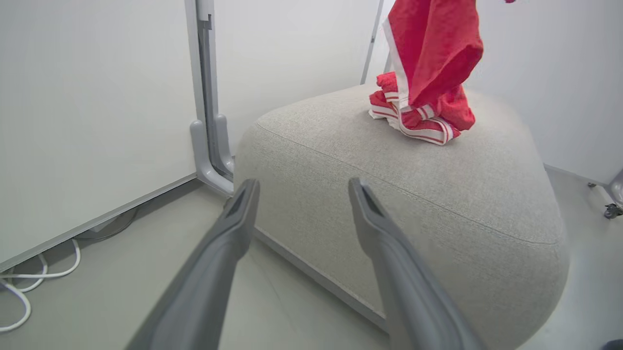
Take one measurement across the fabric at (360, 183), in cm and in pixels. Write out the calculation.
Real size: about 52.1 cm
Edges: (238, 147), (566, 245)
Apparent size = sqrt((566 - 238)^2 + (245 - 147)^2) = 342 px
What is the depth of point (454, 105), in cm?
36.5
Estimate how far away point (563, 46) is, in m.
0.946
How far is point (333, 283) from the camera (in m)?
0.436
